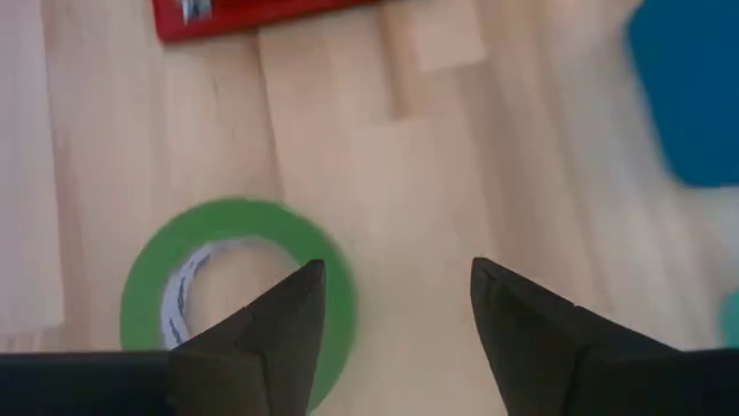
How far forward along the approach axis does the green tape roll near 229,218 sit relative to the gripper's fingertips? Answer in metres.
0.086 metres ahead.
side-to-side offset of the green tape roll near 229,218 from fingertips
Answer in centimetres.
About 8.3 centimetres to the left.
